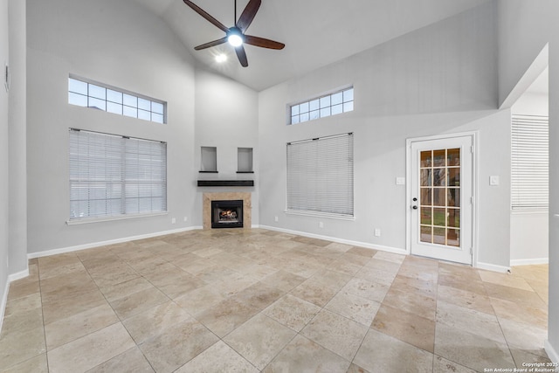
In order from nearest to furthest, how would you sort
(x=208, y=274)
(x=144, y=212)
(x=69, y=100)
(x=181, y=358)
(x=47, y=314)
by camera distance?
1. (x=181, y=358)
2. (x=47, y=314)
3. (x=208, y=274)
4. (x=69, y=100)
5. (x=144, y=212)

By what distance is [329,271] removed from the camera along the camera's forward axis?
3.07m

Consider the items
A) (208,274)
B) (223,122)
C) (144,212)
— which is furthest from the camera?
(223,122)

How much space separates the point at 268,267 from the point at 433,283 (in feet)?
6.98

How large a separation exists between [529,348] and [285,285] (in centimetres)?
207

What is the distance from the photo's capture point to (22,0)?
111 inches

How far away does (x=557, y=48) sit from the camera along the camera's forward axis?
1.48 metres

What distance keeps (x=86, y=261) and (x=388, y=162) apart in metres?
5.24

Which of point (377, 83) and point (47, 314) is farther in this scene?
point (377, 83)

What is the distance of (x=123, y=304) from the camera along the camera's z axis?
2225 mm

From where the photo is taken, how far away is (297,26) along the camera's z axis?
4180 millimetres

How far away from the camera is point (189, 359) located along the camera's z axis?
1.52m

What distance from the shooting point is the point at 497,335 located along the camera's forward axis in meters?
1.79

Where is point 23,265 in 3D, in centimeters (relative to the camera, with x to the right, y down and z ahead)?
(-337, 103, 287)

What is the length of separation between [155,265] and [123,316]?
1.34 meters

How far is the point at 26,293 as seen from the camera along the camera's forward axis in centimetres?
243

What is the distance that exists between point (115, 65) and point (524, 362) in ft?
22.5

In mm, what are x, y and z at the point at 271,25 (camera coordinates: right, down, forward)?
(-164, -3172, 4305)

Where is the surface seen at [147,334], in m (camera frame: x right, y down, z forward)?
(-1.08, 1.20, 1.78)

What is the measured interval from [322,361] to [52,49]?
5.88 meters

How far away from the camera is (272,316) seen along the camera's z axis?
6.64ft

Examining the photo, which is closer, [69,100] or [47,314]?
[47,314]

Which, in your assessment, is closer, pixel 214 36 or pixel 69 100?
pixel 69 100
